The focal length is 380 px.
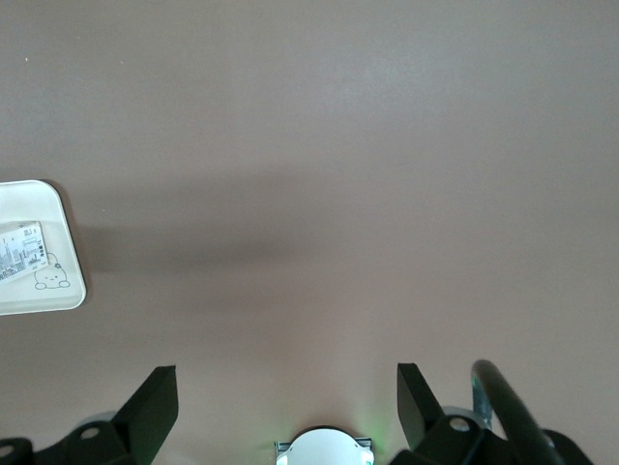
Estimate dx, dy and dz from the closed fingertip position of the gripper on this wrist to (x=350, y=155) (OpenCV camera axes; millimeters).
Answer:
(69, -178, 400)

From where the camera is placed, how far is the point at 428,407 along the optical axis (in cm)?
11.5

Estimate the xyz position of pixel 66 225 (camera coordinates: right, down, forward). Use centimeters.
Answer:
(-39.1, -1.4, 59.1)

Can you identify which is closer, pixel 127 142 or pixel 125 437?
pixel 125 437

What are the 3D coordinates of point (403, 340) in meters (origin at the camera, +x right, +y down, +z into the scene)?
(0.160, 0.186, 0.652)

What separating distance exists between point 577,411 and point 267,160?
728mm

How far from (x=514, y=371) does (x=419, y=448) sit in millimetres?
695

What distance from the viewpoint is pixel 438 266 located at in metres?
0.613

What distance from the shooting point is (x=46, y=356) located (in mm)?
667

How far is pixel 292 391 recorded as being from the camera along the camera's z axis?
685mm

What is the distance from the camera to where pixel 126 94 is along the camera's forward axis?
0.540 m

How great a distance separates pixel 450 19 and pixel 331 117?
0.207m

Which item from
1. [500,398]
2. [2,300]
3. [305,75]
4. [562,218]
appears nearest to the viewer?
[500,398]

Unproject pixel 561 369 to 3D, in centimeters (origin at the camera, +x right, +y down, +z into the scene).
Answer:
(44.9, 24.4, 66.7)

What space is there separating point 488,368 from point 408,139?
47.5 centimetres

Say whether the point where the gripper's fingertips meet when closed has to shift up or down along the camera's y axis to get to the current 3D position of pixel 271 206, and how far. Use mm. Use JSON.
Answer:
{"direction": "up", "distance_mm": 102}

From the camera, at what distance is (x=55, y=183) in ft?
1.895

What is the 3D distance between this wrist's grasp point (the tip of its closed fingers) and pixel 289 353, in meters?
0.520

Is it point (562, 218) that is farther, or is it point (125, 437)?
point (562, 218)

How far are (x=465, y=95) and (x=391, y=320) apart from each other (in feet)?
1.223

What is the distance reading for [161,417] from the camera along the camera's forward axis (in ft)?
0.436

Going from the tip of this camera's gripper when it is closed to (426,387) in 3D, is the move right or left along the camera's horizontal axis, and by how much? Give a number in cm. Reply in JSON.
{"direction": "right", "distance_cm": 4.9}

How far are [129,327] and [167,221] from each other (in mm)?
212

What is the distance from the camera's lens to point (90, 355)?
2.184 feet

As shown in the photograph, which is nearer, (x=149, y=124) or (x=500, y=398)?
(x=500, y=398)

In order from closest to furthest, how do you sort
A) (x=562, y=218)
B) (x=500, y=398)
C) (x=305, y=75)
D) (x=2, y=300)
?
(x=500, y=398) < (x=305, y=75) < (x=562, y=218) < (x=2, y=300)

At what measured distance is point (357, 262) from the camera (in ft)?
2.006
